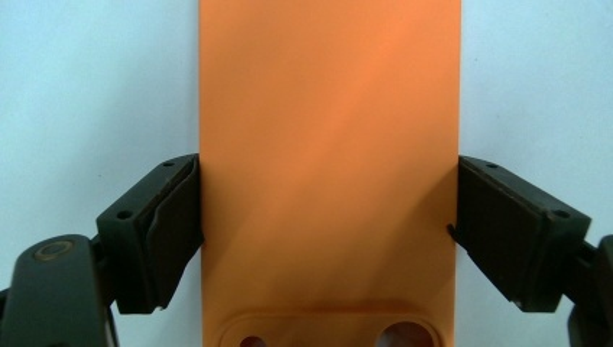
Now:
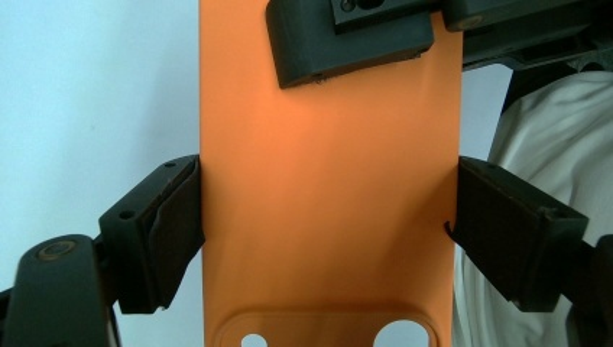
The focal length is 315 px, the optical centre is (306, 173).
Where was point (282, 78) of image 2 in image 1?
moved
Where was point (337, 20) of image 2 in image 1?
moved
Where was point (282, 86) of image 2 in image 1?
moved
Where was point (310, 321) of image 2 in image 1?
moved
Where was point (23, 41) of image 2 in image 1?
out of view
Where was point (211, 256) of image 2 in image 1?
moved
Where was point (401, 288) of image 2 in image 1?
moved
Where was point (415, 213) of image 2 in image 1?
moved
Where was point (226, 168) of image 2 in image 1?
moved
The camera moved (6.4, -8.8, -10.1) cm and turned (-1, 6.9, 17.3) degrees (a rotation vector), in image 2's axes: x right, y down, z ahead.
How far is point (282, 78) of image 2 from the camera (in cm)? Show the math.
Match in image 1: it moved, so can't triangulate
Depth by eye ≈ 7.8 cm
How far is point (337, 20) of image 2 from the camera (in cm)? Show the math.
Match in image 1: it moved, so can't triangulate
Depth by eye ≈ 7.0 cm
